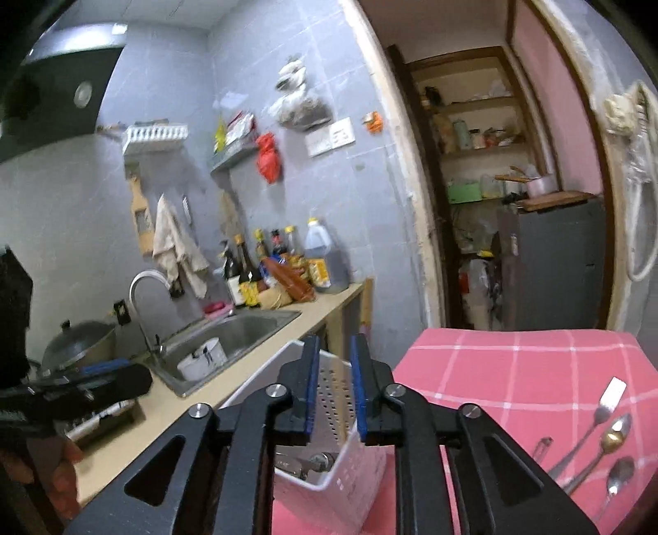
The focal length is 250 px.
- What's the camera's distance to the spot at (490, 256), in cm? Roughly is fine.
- I'd estimate 152 cm.
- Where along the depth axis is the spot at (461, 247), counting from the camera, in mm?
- That's 1790 mm.
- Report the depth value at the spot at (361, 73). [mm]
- 598 mm or so.
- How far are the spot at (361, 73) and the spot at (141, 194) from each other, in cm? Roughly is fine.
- It comes to 85 cm.
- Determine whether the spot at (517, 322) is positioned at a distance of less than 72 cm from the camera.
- no
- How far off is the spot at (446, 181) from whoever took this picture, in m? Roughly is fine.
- Close to 1.71 m.
